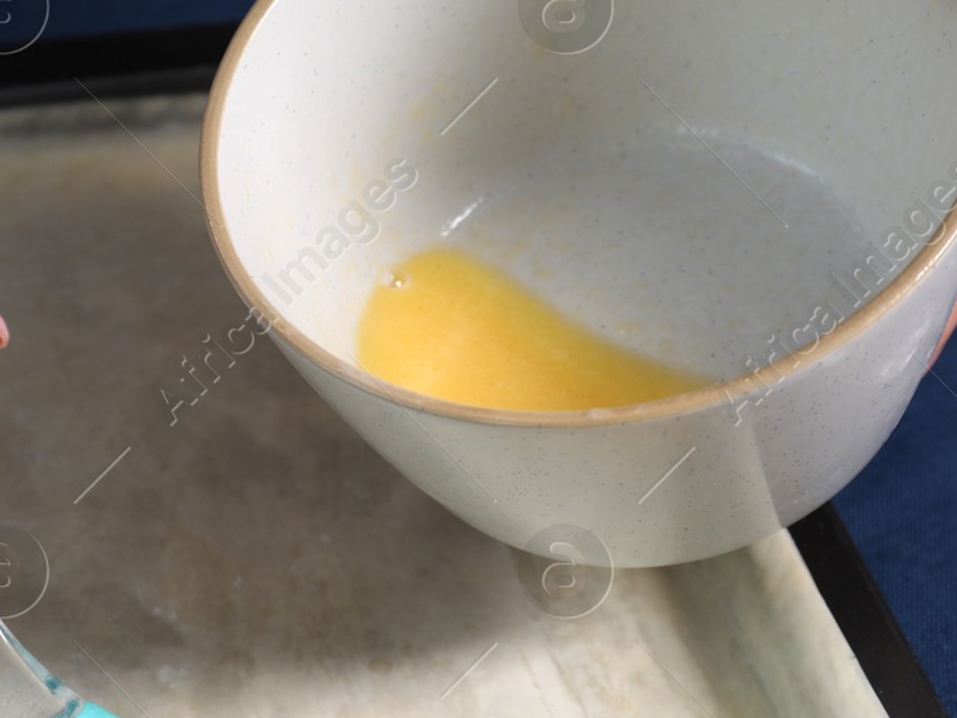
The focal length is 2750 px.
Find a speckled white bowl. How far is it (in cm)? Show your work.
Position in the image: (617, 168)
Opposite edges: (244, 26), (956, 296)
Size in pixels = √((956 - 244)² + (296 - 26)²) = 761 px
Actual size ≈ 14.5 cm
Distance from the camera = focal length · actual size / size in pixels = 2750 · 14.5 / 761 = 52.4 cm
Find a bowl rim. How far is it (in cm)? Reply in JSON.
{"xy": [611, 414], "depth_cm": 43.0}
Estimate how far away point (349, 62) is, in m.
0.531
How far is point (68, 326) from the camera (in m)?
0.568
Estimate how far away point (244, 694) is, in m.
0.498
